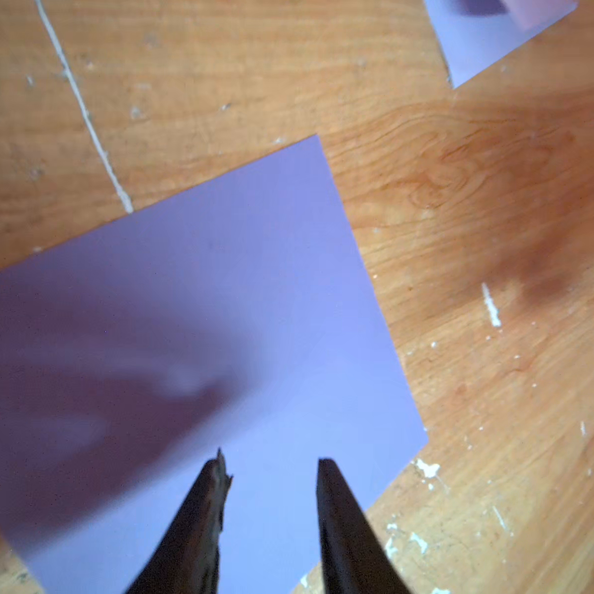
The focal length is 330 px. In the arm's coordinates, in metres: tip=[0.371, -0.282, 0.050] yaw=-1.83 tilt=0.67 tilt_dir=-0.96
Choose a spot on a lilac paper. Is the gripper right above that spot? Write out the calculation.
Lilac paper: pixel (195, 330)
Where the gripper would land: (230, 439)
Offset right in the picture ≈ -0.013 m
Offset up in the picture ≈ 0.037 m
Picture right, in the arm's axes = (cos(yaw), sin(yaw)) = (cos(-1.83), sin(-1.83)) = (-0.256, -0.967)
Picture up, in the arm's axes = (-sin(yaw), cos(yaw)) = (0.967, -0.256)
Move = offset right · picture right + offset up · picture up = -0.013 · (-0.256, -0.967) + 0.037 · (0.967, -0.256) = (0.039, 0.003) m
Goal = tip + move = (0.371, -0.282) + (0.039, 0.003) = (0.410, -0.279) m
Distance to move = √(0.039² + 0.003²) = 0.039 m
Lined up (within 0.02 m)? 0.039 ≥ 0.02, so no
